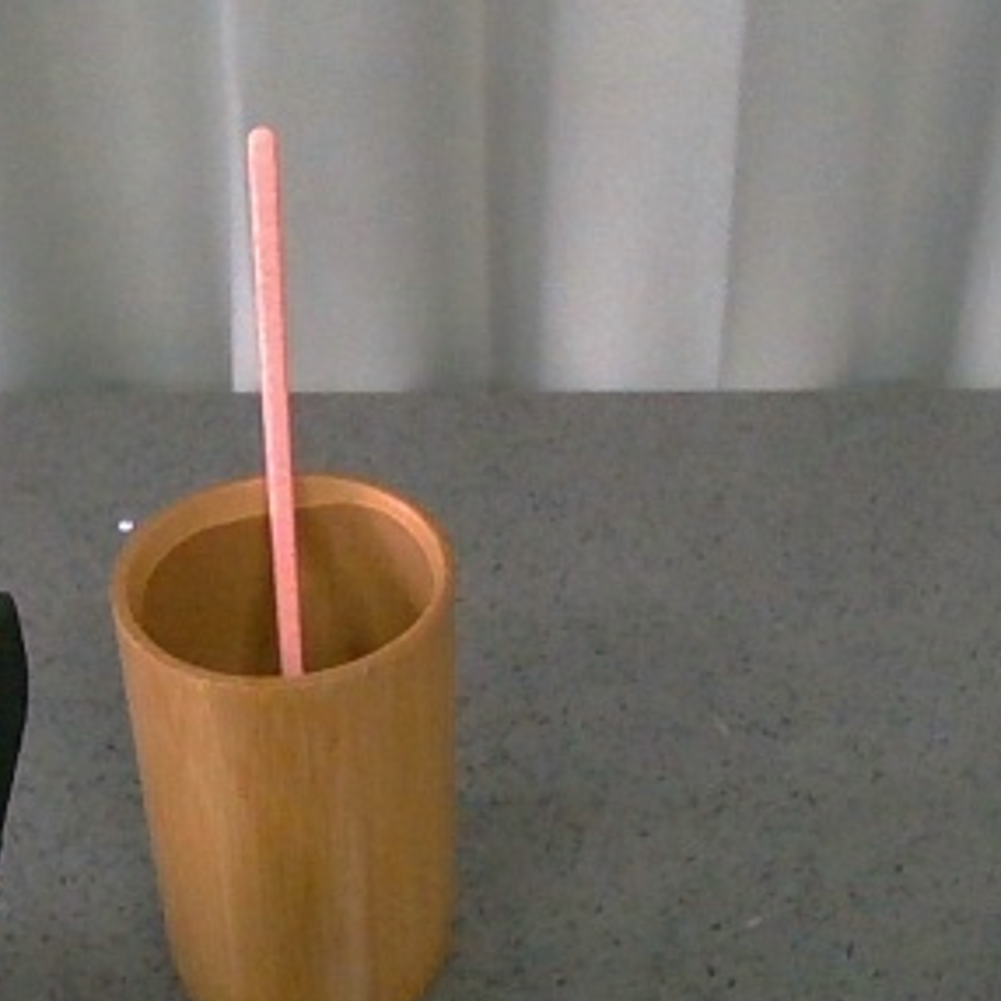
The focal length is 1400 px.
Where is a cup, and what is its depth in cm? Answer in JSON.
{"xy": [295, 792], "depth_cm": 32.2}
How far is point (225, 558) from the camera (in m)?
0.371
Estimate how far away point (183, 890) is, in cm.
35.5
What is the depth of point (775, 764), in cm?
45.5
